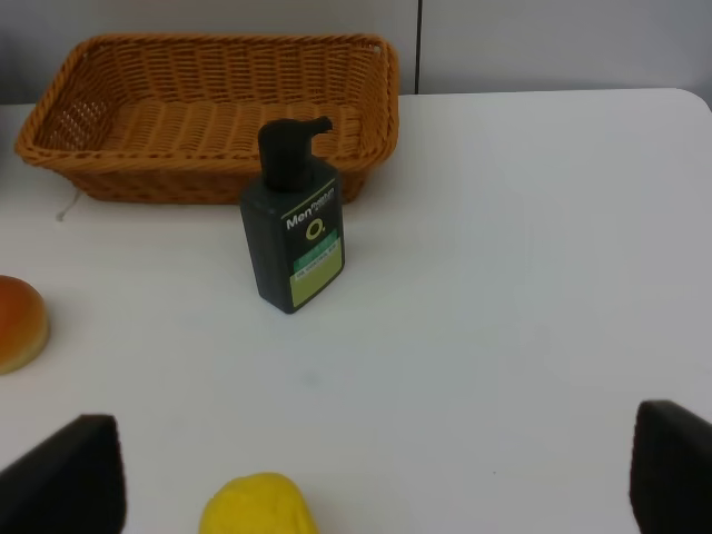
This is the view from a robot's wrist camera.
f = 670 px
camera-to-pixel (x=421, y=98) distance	26 inches.
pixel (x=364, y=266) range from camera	21 inches.
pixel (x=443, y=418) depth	17 inches.
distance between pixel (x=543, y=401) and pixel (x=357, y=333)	5 inches.
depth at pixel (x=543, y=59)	26 inches.
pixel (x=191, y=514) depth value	16 inches.
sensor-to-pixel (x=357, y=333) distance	19 inches.
